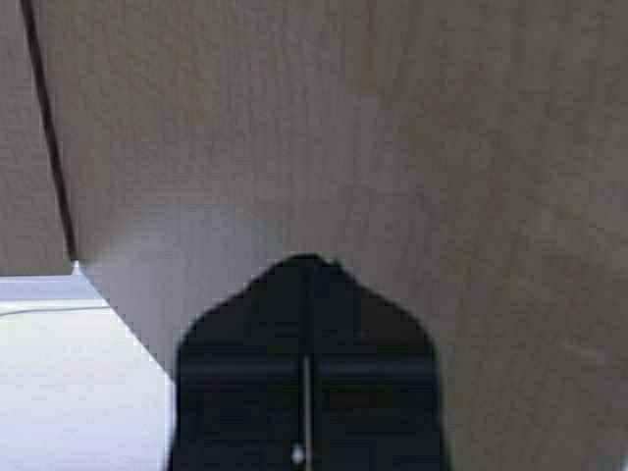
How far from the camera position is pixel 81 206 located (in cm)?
48.4

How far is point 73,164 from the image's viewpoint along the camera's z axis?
1.532 ft

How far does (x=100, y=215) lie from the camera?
454 millimetres

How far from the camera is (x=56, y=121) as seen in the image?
1.544 ft

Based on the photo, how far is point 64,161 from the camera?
0.481 m

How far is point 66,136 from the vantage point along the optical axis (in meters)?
0.463

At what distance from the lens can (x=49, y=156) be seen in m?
0.495
